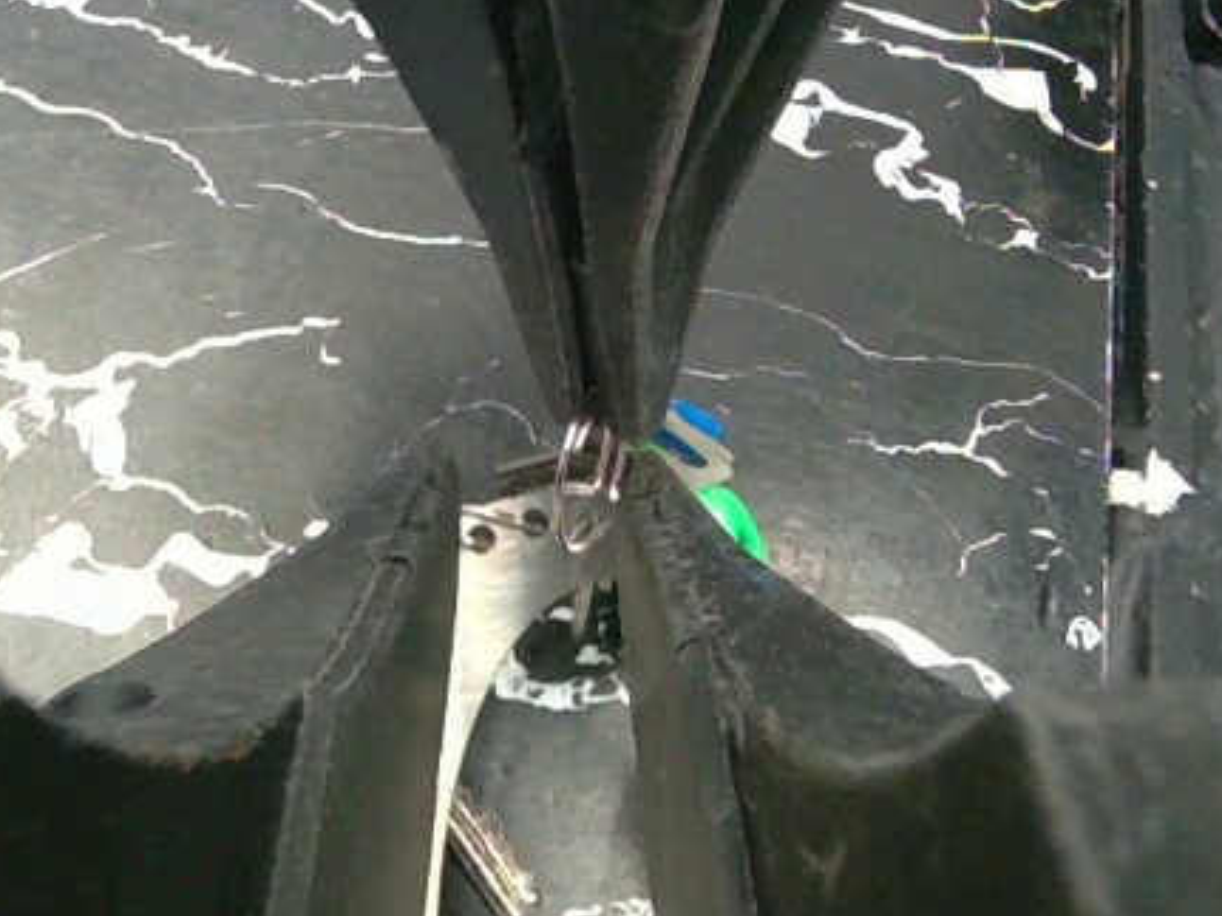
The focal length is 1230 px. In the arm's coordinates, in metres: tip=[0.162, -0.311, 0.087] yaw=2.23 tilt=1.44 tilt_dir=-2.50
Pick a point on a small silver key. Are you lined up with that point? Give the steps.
Small silver key: pixel (480, 846)
Spot straight below the gripper: (510, 555)
Gap right in the image ≈ 0.000 m
Gap up in the image ≈ -0.031 m
Image right, in the arm's axes = (cos(yaw), sin(yaw)) = (cos(2.23), sin(2.23)) = (-0.612, 0.790)
Image up, in the arm's axes = (-sin(yaw), cos(yaw)) = (-0.790, -0.612)
Move = gap right · image right + gap up · image up = 0.000 · (-0.612, 0.790) + (-0.031) · (-0.790, -0.612) = (0.024, 0.019) m
Target = tip + move = (0.162, -0.311) + (0.024, 0.019) = (0.186, -0.292) m
Length of the move = √(0.024² + 0.019²) = 0.031 m
Lined up (within 0.02 m)? 0.031 ≥ 0.02, so no
